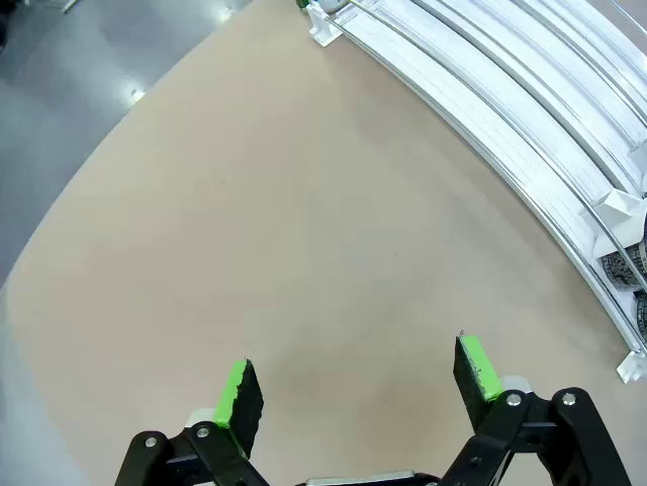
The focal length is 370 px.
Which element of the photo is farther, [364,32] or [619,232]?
[364,32]

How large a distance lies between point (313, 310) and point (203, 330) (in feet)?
0.292

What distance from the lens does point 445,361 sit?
0.748 ft

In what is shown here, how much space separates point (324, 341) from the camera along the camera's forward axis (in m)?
0.247

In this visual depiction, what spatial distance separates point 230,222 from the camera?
271 millimetres

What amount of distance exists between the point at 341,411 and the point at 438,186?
170 millimetres

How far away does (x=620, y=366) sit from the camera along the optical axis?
0.635 ft

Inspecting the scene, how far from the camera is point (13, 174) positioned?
5.203 ft

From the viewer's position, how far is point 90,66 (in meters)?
1.540

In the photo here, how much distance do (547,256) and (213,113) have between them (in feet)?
0.923

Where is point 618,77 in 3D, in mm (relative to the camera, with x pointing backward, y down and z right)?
(-212, -143, 251)

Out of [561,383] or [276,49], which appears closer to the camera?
[561,383]

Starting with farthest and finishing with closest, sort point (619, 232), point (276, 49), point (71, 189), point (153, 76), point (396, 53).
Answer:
point (153, 76) > point (71, 189) > point (276, 49) > point (396, 53) > point (619, 232)

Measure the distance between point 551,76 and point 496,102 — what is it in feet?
0.195

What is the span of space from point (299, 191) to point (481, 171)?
131 mm

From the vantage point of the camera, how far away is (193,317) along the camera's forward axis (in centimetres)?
27.0

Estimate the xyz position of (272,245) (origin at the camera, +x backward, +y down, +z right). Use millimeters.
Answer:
(-262, -1, -35)

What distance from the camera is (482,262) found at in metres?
0.230

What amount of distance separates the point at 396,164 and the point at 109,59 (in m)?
1.941

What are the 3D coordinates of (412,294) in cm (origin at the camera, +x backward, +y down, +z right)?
(-23.8, 3.1, 6.1)

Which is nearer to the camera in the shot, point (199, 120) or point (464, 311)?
point (464, 311)

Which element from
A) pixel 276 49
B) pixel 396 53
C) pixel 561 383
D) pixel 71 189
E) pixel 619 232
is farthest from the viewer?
pixel 71 189

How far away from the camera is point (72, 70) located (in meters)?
1.580
